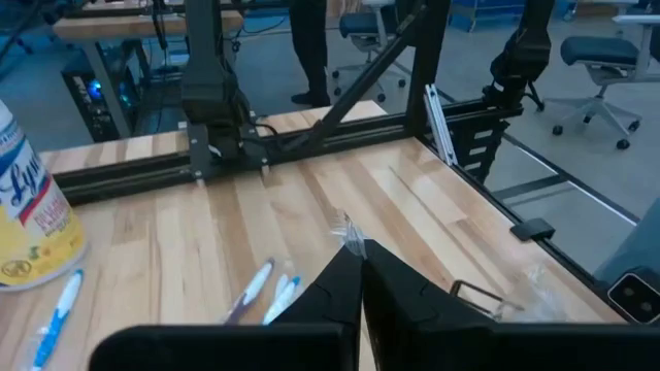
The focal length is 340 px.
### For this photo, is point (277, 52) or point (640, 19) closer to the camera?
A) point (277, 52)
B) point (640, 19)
B

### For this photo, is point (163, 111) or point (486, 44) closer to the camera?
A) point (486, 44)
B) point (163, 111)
B

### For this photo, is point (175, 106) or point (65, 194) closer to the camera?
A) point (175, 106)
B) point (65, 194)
B

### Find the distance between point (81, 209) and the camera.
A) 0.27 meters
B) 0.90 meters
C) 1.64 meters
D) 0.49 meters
D

